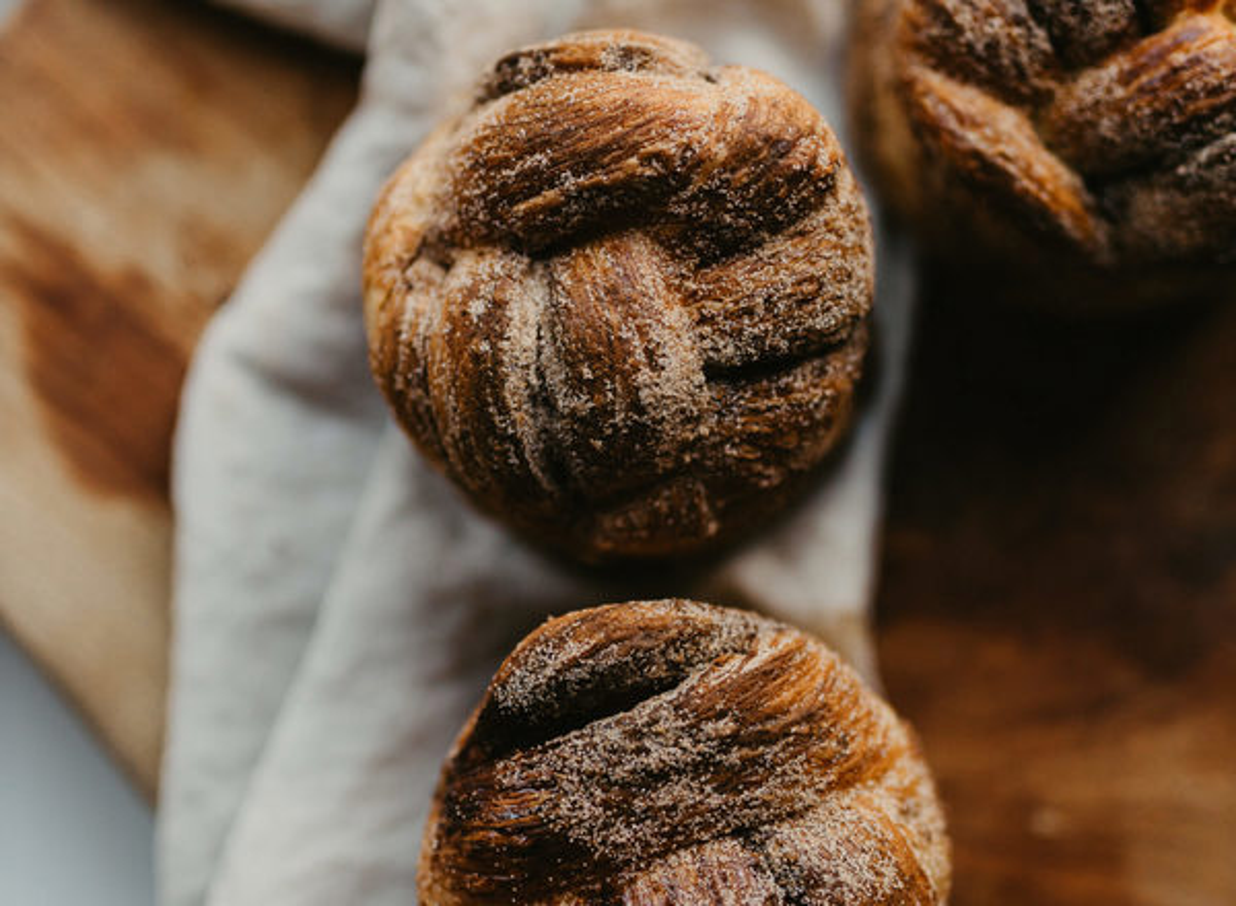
Input: What distance separates the partially visible pastry at [621, 295] from the point at [555, 75]?
A. 0.078 metres
B. 0.040 metres
Output: B. 0.040 metres
Input: What distance separates the point at [882, 406] from the point at [928, 587]?
A. 0.159 metres
B. 0.305 metres
C. 0.043 metres
D. 0.083 metres
Output: C. 0.043 metres
Input: Depth of the partially visible pastry at [621, 295] from the viewer?
A. 0.114 metres
B. 0.247 metres
Output: B. 0.247 metres
Input: If you measured from the camera, would the point at [555, 75] or the point at [882, 406] be closer?
A. the point at [555, 75]
B. the point at [882, 406]
Output: A. the point at [555, 75]
Input: Is distance camera to the point at [928, 587] smaller than 0.16 metres?
A. Yes
B. No
Output: B. No
